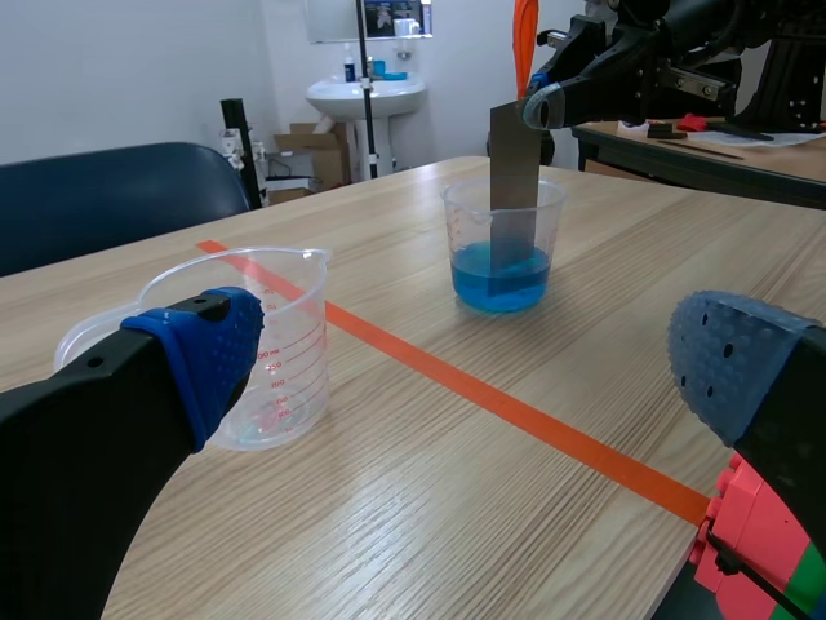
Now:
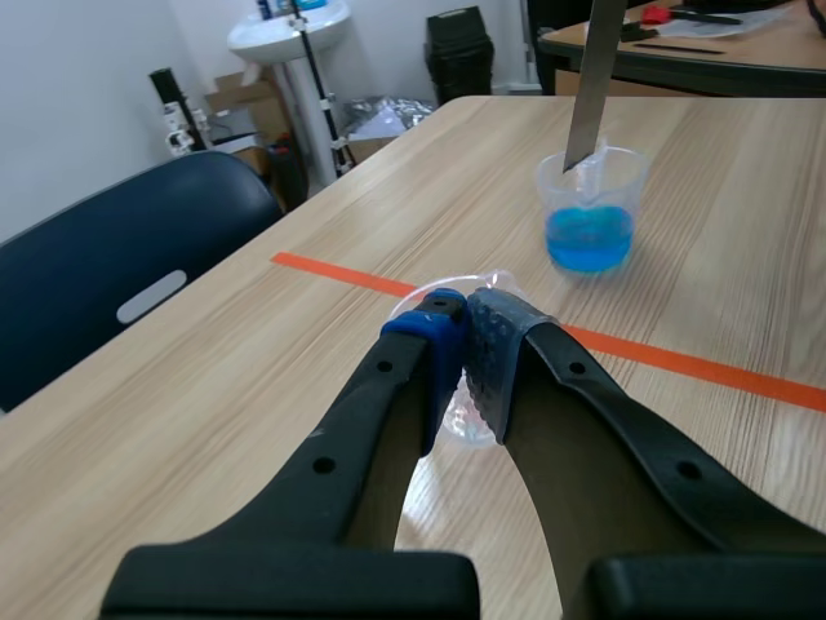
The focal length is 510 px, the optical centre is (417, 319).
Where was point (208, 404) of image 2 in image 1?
[23, 350]
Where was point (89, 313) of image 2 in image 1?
[18, 262]
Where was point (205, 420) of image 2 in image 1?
[7, 363]
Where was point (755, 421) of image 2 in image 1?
[581, 503]
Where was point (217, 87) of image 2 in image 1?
[290, 130]
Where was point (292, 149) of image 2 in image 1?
hidden
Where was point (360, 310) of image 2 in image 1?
hidden
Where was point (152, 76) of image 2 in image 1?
[223, 102]
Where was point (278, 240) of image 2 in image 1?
[216, 230]
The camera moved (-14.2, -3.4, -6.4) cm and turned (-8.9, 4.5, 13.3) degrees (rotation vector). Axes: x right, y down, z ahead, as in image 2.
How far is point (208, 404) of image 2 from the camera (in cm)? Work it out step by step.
Same point in image 1: (23, 350)
Lens distortion: small
With the camera's turn undone = (23, 350) rotated by (8.9, -4.5, -13.3) degrees = (-30, 371)
Shift in x = -30 − 208 = -238 px
Pixels from centre = -30 − 417 = -447 px
Depth = (focal length × move right − pixels from centre × move ahead) / shift = (510 × (-14.2) − (-447) × (-6.4)) / (-238) = (-7242 − 2860.8) / (-238) = -10102.8 / (-238) = 42.4 cm
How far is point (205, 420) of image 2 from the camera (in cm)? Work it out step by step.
Same point in image 1: (7, 363)
Lens distortion: small
With the camera's turn undone = (7, 363) rotated by (8.9, -4.5, -13.3) degrees = (-42, 387)
Shift in x = -42 − 205 = -247 px
Pixels from centre = -42 − 417 = -459 px
Depth = (focal length × move right − pixels from centre × move ahead) / shift = (510 × (-14.2) − (-459) × (-6.4)) / (-247) = (-7242 − 2937.6) / (-247) = -10179.6 / (-247) = 41.2 cm
